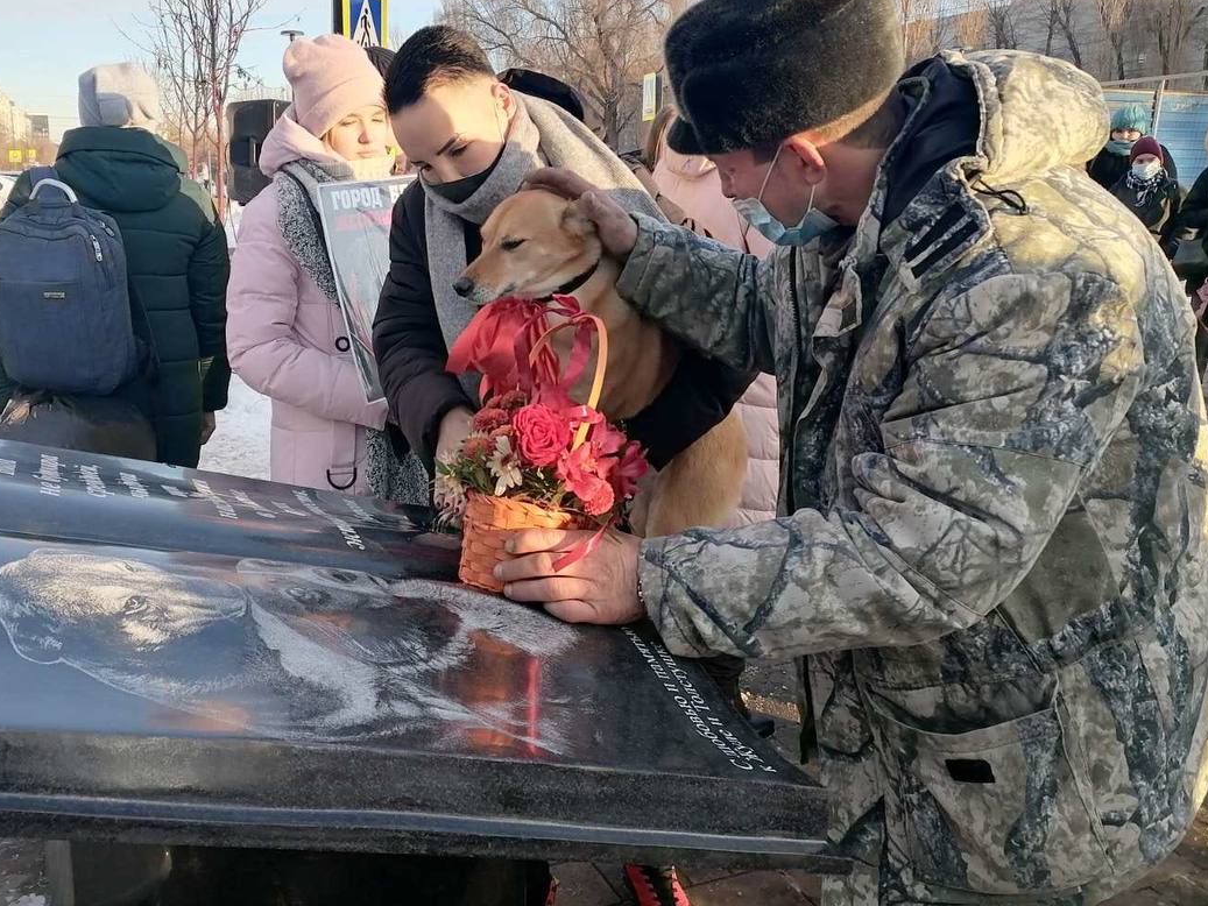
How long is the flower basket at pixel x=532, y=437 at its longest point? 0.29 m
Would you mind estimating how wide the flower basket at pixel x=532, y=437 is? 0.17 m
